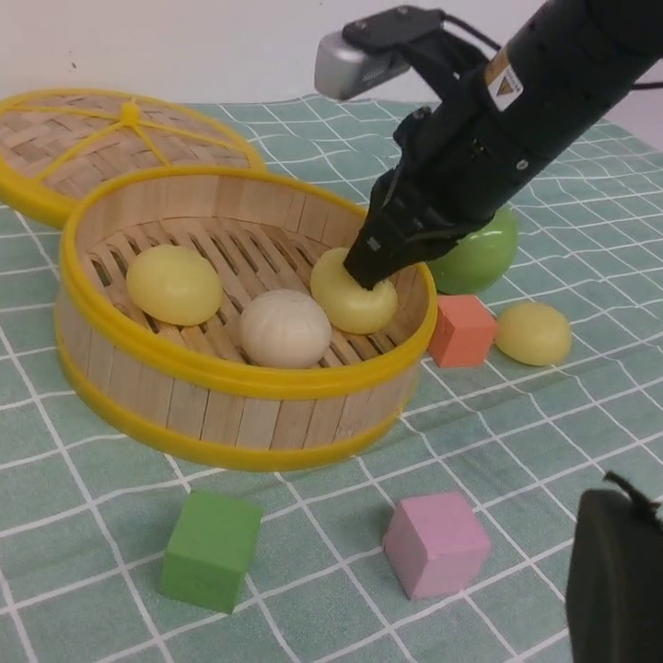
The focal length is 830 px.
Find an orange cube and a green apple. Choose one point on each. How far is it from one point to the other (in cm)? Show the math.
Orange cube: at (467, 325), depth ~ 53.8 cm
Green apple: at (471, 268), depth ~ 60.8 cm
Gap across the image ~ 4.5 cm
Depth gap = 60.8 - 53.8 = 7.0 cm
Distance = sqrt(gap across the image**2 + depth gap**2) = sqrt(4.5**2 + 7.0**2) = 8.3 cm
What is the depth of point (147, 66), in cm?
76.8
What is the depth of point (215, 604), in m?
0.359
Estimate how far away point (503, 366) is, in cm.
57.2
